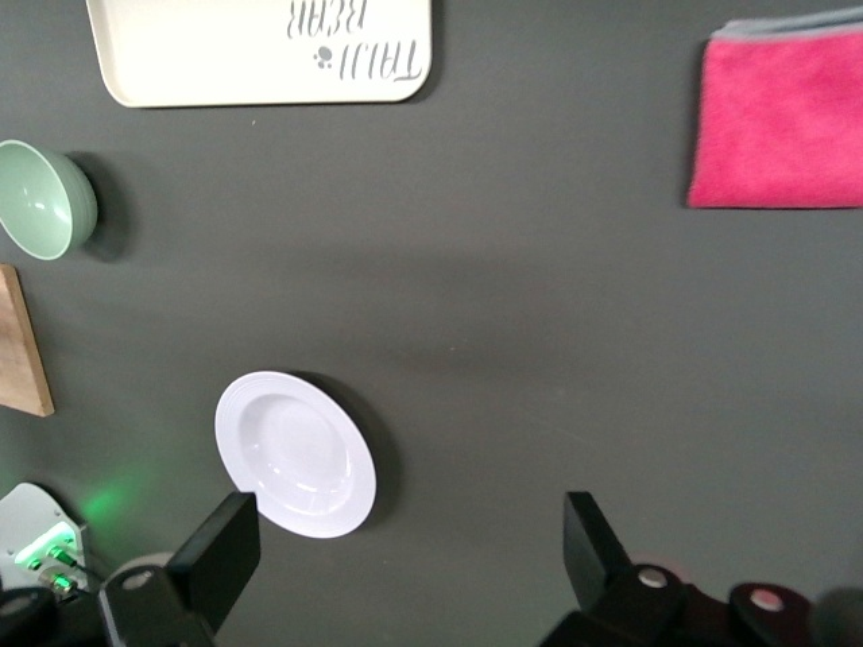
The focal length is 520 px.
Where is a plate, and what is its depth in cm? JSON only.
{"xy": [291, 448], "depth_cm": 63.2}
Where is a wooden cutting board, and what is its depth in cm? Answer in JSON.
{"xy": [24, 391], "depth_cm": 80.1}
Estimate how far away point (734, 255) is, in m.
0.399
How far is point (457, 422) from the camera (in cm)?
54.2
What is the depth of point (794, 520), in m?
0.447
